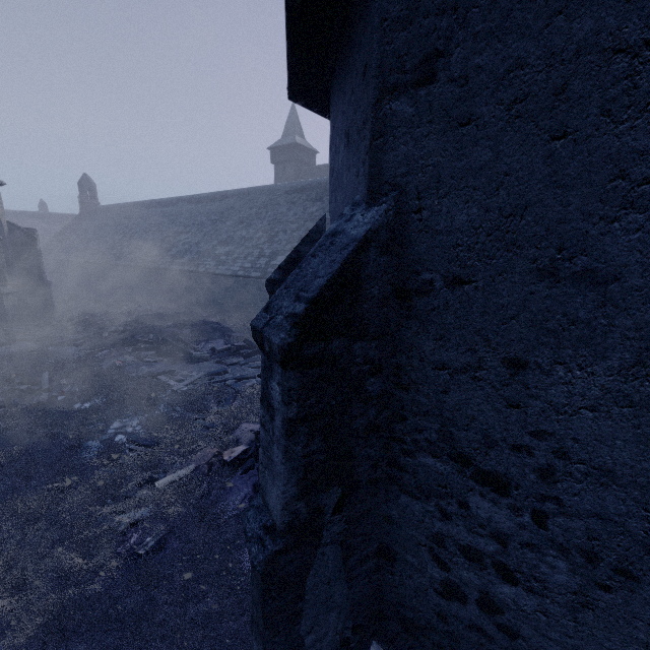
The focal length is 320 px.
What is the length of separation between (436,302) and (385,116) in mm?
1491

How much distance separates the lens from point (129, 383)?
10906mm

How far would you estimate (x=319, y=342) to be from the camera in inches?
95.1

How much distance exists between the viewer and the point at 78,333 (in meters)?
16.5

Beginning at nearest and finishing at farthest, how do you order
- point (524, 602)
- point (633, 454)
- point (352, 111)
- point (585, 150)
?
point (585, 150)
point (633, 454)
point (524, 602)
point (352, 111)

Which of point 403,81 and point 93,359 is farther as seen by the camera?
point 93,359

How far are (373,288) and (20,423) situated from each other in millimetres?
10041

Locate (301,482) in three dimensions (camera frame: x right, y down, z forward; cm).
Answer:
(-19, 129, 265)

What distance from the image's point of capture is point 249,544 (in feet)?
9.23

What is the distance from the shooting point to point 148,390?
10.1 meters

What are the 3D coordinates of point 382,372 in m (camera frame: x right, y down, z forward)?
(0.51, 0.42, 2.87)

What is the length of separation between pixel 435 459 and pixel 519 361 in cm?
114

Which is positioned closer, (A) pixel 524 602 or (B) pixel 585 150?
(B) pixel 585 150

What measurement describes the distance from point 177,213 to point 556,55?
32.9 m

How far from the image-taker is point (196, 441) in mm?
7586

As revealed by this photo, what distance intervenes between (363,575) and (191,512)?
353 centimetres

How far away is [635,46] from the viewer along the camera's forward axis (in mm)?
1718

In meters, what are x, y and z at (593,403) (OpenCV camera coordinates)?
(1.75, 0.51, 2.12)

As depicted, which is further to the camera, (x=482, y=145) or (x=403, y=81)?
(x=403, y=81)

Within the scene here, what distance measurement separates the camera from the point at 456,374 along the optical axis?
259cm

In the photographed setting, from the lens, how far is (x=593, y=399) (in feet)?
6.95

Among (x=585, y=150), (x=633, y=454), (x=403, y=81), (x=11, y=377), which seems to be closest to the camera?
(x=585, y=150)

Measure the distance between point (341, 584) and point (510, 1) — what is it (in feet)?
15.7
